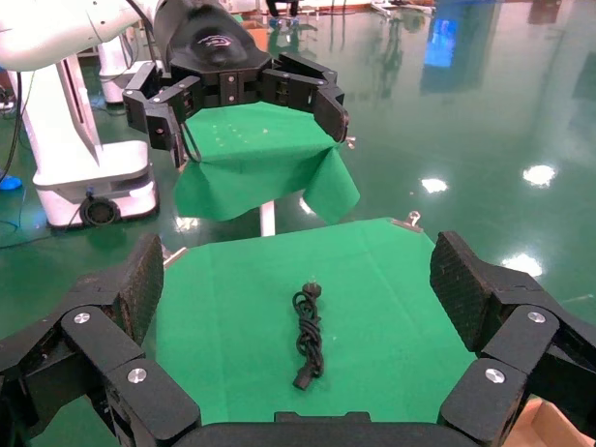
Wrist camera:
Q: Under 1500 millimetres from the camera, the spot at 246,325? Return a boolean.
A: True
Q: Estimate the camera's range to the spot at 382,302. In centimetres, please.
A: 77.4 centimetres
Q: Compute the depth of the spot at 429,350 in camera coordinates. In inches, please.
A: 27.1 inches
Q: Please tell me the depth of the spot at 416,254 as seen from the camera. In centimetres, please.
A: 89.1 centimetres
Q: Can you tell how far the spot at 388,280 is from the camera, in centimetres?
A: 82.4 centimetres
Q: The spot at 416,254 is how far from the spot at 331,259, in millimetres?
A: 179 millimetres
